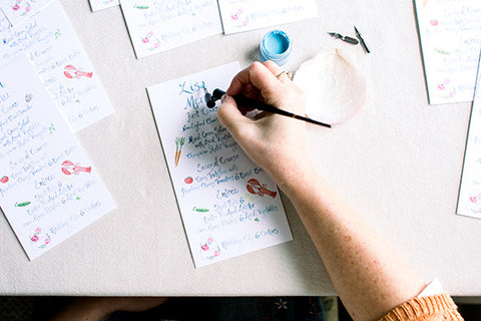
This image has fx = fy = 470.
What's the range from the camera to the white ceramic object, in centimeters? A rough figure will do.
Answer:
52 centimeters
Report the depth value at the hand-lettered menu card at 213,174. (Unit: centimeters) A rough figure will do.
Answer:
51 centimeters
So how far away from us is the small paint jar in this picture, in centimeters? A rough figure will do.
Answer:
51 centimeters
What depth does the camera see the spot at 237,242 at, in centimeters? A rough figure will do.
Answer:
50 centimeters
What's the distance to the spot at 75,96 from the camera position, in centimeters? A rough figure will do.
Answer:
52 centimeters
In three-dimensional space, how far apart are the small paint jar at 276,47 and the spot at 49,150, in centimeters? A rough figure will do.
Answer:
27 centimeters
camera to the spot at 49,150 distance pls
(Unit: centimeters) A rough figure will do.
Answer:
51 centimeters
In three-dimensional space, how far apart are the spot at 75,96 and the hand-lettered menu card at 213,174, in centimeters? A rough figure will do.
Answer:
18 centimeters
